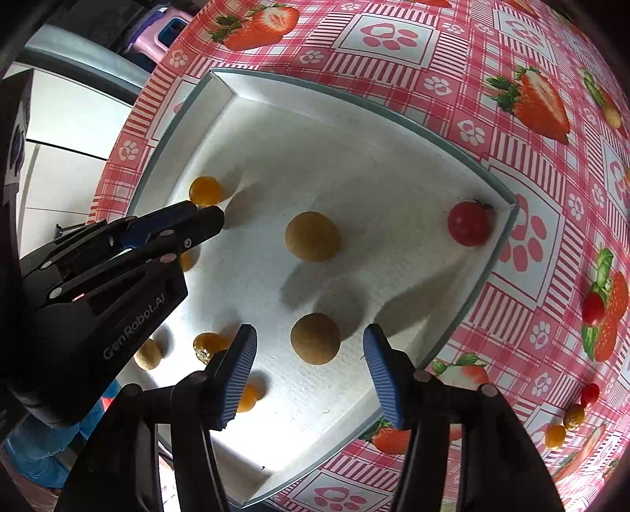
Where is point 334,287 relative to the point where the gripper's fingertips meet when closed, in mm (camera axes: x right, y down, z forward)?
(13, -27, 2)

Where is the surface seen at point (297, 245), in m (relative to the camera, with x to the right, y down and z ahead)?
(-0.005, -0.011, 0.115)

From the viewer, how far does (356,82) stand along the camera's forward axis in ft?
0.415

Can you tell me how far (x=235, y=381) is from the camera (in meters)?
0.083

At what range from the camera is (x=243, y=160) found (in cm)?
14.7

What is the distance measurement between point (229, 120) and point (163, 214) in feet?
0.287

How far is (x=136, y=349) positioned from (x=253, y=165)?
0.128 meters

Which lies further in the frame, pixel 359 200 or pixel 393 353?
pixel 359 200

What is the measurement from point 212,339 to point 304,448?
0.338 feet

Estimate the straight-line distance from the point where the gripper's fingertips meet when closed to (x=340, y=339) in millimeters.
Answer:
17

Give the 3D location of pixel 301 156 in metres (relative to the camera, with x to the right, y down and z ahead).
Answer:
(-0.005, -0.069, 0.136)

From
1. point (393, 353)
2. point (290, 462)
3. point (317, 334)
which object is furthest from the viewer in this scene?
point (290, 462)

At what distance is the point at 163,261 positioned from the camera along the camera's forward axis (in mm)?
78

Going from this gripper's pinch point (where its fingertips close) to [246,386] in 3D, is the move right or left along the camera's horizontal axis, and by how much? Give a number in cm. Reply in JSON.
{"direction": "left", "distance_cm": 4.3}

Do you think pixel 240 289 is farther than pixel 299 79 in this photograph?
Yes

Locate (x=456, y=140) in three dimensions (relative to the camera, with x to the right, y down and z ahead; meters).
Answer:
(0.089, -0.078, 0.110)

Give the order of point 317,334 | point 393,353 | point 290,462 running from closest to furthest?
point 393,353 → point 317,334 → point 290,462

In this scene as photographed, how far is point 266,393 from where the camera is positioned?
0.146m

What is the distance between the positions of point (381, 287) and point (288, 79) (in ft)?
0.423

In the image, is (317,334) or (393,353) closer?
(393,353)

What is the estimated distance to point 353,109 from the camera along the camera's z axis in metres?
0.103

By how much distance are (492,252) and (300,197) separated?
0.105 meters

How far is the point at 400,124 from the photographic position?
92 millimetres

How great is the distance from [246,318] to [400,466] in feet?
0.512

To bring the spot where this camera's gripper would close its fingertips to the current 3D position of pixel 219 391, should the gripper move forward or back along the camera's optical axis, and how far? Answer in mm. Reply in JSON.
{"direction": "back", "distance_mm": 59}

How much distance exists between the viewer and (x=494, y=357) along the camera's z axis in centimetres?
10.6

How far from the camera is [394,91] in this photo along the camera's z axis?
0.119 metres
